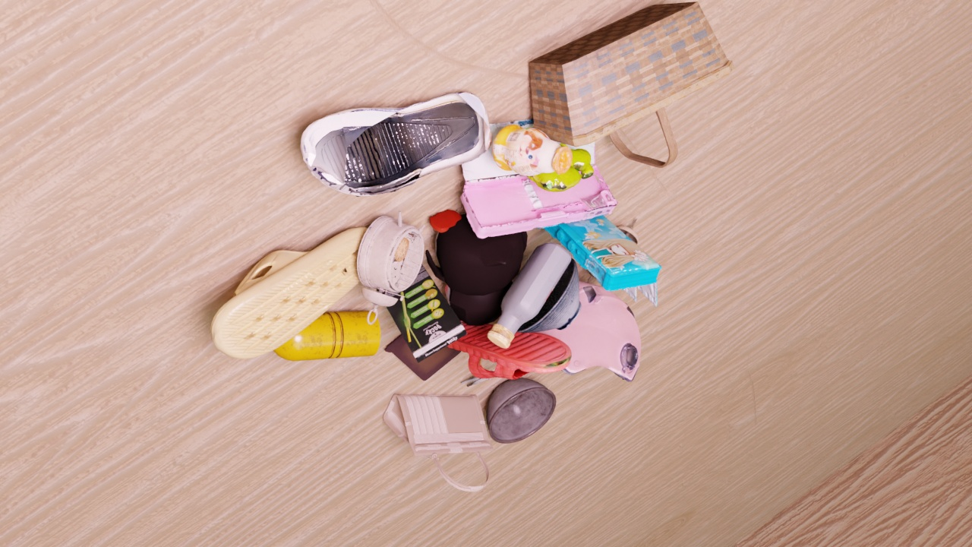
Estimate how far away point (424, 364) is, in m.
1.166
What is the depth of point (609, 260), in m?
1.016
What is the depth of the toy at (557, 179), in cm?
96.9
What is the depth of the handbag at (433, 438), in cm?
121.4
